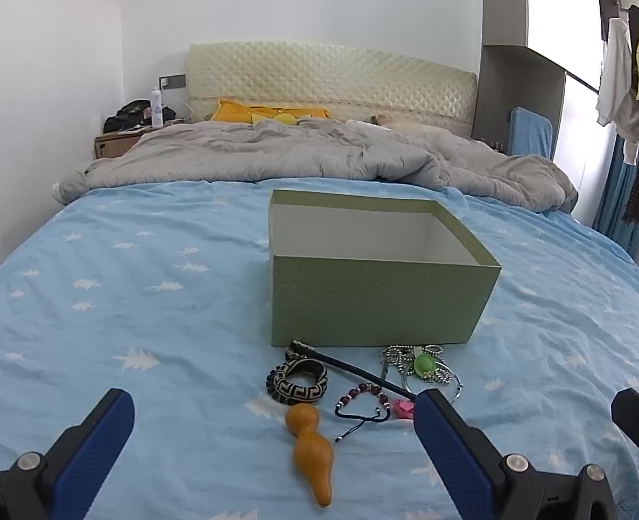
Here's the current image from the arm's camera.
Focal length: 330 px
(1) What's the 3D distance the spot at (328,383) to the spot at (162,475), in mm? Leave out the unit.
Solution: 168
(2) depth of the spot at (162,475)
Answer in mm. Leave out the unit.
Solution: 187
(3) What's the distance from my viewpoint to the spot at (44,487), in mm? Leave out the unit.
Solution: 41
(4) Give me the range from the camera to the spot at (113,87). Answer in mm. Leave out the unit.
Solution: 1471
